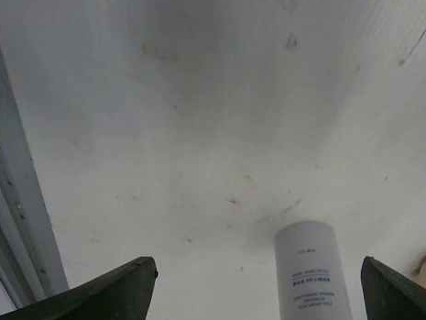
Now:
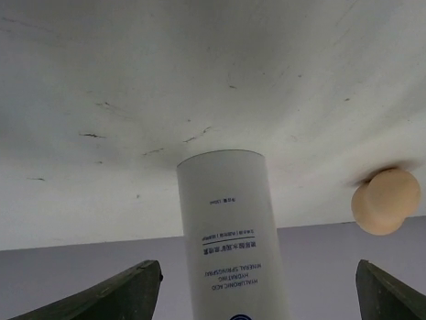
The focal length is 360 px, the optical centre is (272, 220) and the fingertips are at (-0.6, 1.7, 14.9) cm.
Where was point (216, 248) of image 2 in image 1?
[302, 280]
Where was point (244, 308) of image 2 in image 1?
out of view
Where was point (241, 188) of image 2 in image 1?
[319, 243]
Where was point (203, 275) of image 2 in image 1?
[292, 300]
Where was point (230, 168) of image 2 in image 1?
[311, 231]
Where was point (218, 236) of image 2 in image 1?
[303, 272]
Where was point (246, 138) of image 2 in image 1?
[322, 212]
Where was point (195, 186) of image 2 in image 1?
[288, 243]
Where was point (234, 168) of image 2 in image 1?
[315, 231]
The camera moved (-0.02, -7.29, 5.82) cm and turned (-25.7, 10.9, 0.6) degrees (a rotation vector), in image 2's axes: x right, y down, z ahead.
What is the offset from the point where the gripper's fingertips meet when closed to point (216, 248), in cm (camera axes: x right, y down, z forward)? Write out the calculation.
In image 1: (302, 280)
Lens distortion: small
With the camera's turn undone = (302, 280) rotated by (25.7, -10.9, -0.6) degrees = (232, 115)
Shift in y = 115 - 248 = -133 px
Pixels from centre = 115 - 220 = -105 px
Depth = (focal length * move down - pixels from centre * move ahead) / shift = (360 * (-7.29) - (-105) * 5.82) / (-133) = (-2624.4 - (-611.1)) / (-133) = -2013.3 / (-133) = 15.1 cm
Right of the camera = (x - centre x) * depth / focal length = (216 - 272) * 15.1 / 360 = -2.3 cm
Down from the camera = (y - centre y) * depth / focal length = (248 - 220) * 15.1 / 360 = 1.2 cm
Offset = (right, down, depth) - fingertips = (-2.3, 1.2, 15.1) - (-0.6, 1.7, 14.9) = (-1.7, -0.5, 0.2) cm
Would the fingertips close on that exact spot? yes
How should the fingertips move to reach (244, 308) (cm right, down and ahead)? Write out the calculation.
In image 1: out of view, so can't triangulate
Estimated depth ~ 14.7 cm
Right of the camera = (x - centre x) * depth / focal length = (244 - 272) * 14.7 / 360 = -1.1 cm
Down from the camera = (y - centre y) * depth / focal length = (308 - 220) * 14.7 / 360 = 3.6 cm
Offset = (right, down, depth) - fingertips = (-1.1, 3.6, 14.7) - (-0.6, 1.7, 14.9) = (-0.5, 1.9, -0.2) cm
Would the fingertips close on that exact spot? maybe
